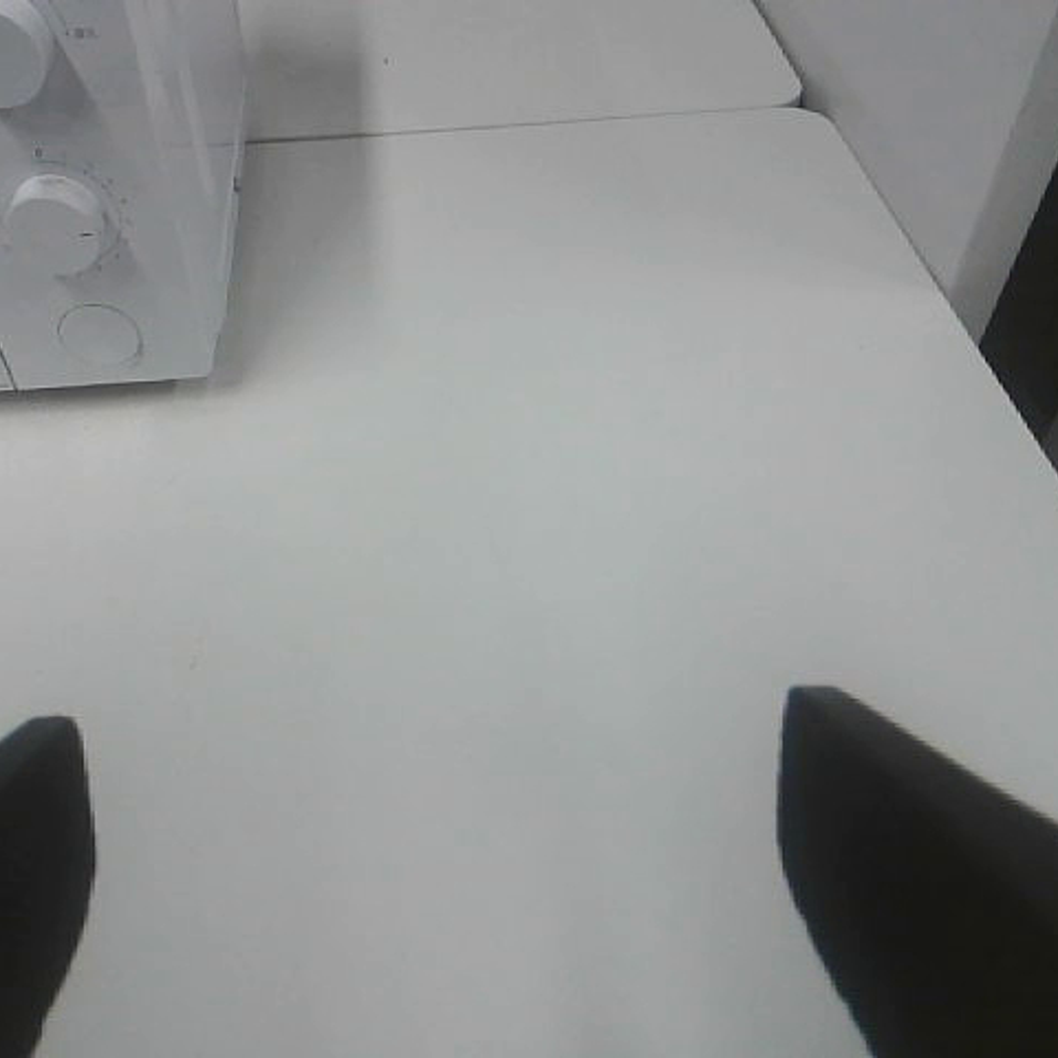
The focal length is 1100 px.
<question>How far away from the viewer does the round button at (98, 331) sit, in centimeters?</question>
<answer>49.6 cm</answer>
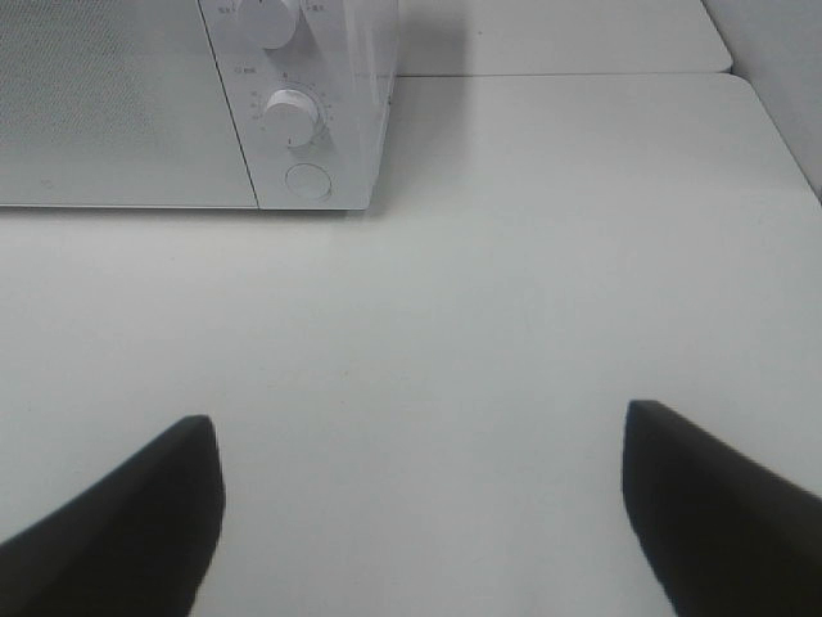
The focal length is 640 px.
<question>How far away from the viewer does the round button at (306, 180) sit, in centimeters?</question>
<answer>50.8 cm</answer>
